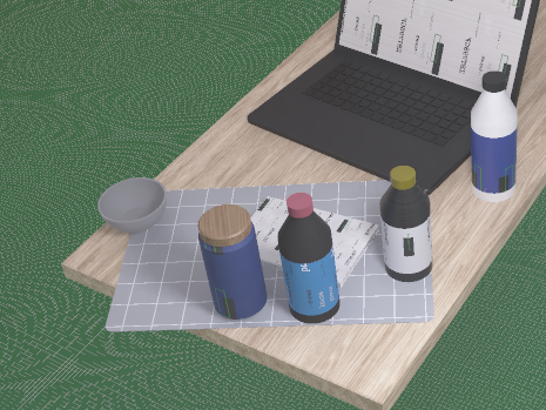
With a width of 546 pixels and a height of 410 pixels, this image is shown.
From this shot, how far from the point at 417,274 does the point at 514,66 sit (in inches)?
15.77

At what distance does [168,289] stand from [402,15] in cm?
59.3

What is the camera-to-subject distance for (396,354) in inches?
47.78

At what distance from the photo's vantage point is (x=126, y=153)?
2845 millimetres

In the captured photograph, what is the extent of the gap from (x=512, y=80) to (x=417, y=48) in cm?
17.0

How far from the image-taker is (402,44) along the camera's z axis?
5.332 ft

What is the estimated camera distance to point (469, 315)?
2232 mm

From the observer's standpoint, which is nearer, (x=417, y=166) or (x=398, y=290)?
(x=398, y=290)

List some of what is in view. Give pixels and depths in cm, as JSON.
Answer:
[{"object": "laptop", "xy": [410, 55], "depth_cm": 162.0}, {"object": "jar", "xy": [233, 261], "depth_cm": 121.7}, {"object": "bottle", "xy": [308, 262], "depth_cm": 120.0}]

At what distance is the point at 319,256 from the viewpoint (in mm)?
1200

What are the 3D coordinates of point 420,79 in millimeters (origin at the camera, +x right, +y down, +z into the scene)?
(232, -197, 1614)

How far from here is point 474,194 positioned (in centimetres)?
140.7

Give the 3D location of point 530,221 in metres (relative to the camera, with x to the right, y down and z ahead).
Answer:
(0.606, 0.039, 2.431)

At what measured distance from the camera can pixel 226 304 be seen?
1.267m

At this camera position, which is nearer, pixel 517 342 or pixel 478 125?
pixel 478 125

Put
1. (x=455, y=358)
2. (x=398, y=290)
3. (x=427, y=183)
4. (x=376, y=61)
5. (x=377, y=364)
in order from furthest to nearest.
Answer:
1. (x=455, y=358)
2. (x=376, y=61)
3. (x=427, y=183)
4. (x=398, y=290)
5. (x=377, y=364)

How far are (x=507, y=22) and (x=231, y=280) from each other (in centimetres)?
59.0

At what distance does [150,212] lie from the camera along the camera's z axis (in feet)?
4.799
